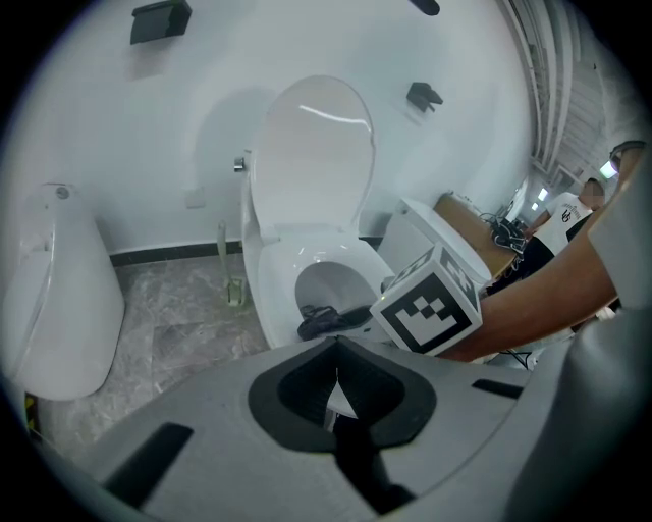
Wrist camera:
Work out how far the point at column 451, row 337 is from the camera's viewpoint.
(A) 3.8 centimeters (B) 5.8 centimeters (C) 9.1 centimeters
C
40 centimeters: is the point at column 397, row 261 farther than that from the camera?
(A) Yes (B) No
A
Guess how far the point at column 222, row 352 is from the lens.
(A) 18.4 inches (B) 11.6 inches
A
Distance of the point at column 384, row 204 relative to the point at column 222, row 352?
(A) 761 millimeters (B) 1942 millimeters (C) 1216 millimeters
C
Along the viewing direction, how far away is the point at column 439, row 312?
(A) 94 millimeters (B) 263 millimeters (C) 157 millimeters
A
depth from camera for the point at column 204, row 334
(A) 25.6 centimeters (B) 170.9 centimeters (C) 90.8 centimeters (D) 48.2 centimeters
D
